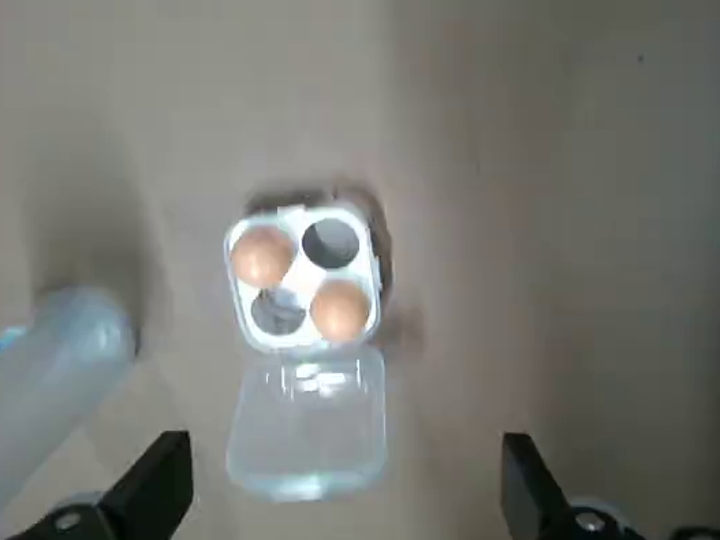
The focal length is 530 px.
Question: quick q: the spot at pixel (660, 490) farther from cam than the spot at pixel (279, 0)?
a) No b) Yes
Answer: b

Question: Give me the depth of the spot at pixel (107, 440).
a) 47.7 cm b) 100.8 cm
Answer: a

Question: Is the spot at pixel (181, 298) more distant from the camera than 20 cm?
a) No b) Yes
Answer: b

Question: Can you tell how far the spot at pixel (711, 291) is from the camera?
a) 58.7 cm b) 26.7 cm c) 18.0 cm d) 39.6 cm
Answer: d

